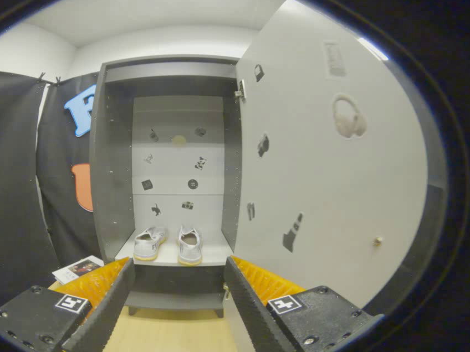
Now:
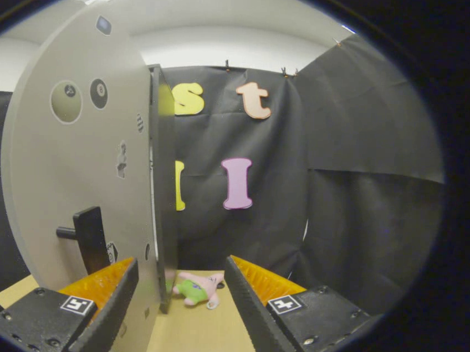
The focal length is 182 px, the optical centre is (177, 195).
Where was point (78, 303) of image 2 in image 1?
on the gripper
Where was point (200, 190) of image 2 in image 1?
hidden
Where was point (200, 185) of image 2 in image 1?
hidden
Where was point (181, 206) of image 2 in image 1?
hidden
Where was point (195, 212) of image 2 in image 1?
hidden
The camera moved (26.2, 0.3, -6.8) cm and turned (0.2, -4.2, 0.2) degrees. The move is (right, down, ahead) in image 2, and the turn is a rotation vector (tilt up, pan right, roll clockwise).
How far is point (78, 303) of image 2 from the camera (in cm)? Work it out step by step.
In image 1: it moves with the camera, so can't triangulate
Depth ≈ 6.7 cm
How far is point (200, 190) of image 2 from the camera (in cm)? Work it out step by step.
In image 1: hidden, so can't triangulate
Depth ≈ 100.3 cm
